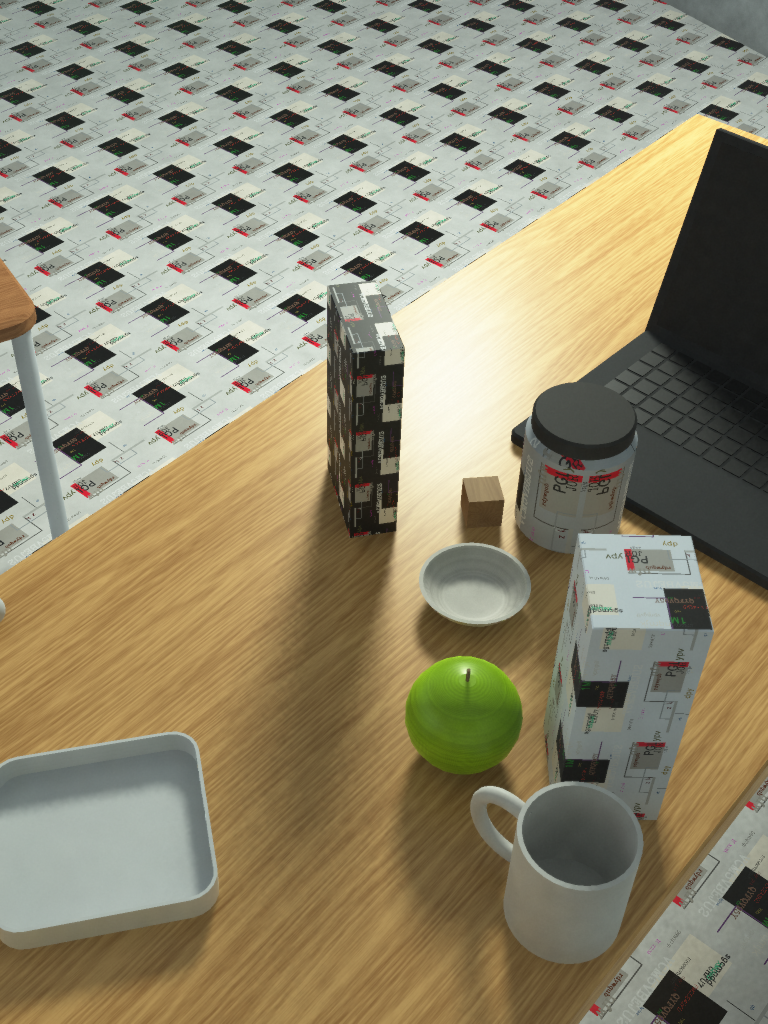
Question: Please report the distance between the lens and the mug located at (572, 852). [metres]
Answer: 0.798 m.

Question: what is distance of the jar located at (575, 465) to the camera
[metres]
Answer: 0.937 m.

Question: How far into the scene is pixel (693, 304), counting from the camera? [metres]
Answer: 1.165 m.

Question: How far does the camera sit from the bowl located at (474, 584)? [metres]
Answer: 0.972 m.

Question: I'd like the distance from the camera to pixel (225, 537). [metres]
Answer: 1.006 m.

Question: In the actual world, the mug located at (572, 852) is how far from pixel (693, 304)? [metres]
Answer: 0.563 m.

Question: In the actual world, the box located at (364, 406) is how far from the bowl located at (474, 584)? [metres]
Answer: 0.160 m.

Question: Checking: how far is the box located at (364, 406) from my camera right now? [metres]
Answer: 0.921 m.

